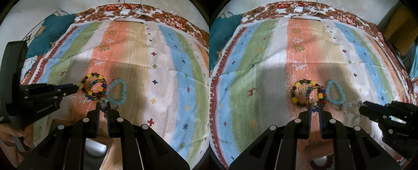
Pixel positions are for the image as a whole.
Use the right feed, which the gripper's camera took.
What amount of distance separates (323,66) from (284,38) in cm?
19.3

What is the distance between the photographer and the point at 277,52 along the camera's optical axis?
0.217 metres

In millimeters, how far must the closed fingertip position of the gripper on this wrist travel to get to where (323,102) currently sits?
72

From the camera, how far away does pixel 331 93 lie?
0.701 feet

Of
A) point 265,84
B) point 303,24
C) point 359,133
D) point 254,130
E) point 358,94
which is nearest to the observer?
point 359,133

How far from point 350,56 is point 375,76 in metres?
0.154

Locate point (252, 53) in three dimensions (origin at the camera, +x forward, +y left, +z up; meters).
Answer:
(0.207, 0.224, 0.119)

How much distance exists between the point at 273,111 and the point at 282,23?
0.433 m

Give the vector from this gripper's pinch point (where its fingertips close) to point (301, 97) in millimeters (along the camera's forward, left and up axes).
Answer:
(61, 33, 9)

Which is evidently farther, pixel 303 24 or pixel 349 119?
pixel 303 24

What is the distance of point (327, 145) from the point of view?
6.08 inches

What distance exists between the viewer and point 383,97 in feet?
0.857

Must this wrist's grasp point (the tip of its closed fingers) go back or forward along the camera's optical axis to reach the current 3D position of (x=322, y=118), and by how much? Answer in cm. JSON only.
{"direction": "back", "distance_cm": 4.7}

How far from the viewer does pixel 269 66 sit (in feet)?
0.655

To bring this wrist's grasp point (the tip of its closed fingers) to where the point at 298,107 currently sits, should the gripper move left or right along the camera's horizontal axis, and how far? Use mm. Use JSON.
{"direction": "left", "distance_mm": 38}

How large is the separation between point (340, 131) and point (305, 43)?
29.1 cm

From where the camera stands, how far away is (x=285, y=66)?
21.4 centimetres

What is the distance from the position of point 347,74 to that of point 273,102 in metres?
0.240

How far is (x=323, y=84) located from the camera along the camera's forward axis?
0.715 feet

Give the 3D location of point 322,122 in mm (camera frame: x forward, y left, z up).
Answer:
(78, -8, -37)

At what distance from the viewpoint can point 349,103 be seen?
21.3 centimetres

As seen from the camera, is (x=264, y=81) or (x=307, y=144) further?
(x=264, y=81)

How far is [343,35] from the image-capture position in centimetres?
36.8

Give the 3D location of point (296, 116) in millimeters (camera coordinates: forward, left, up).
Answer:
(170, 43, -67)

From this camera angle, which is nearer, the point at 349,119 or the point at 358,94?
the point at 349,119

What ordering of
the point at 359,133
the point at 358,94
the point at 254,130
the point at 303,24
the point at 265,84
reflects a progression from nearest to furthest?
1. the point at 359,133
2. the point at 254,130
3. the point at 265,84
4. the point at 358,94
5. the point at 303,24

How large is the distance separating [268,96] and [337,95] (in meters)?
0.180
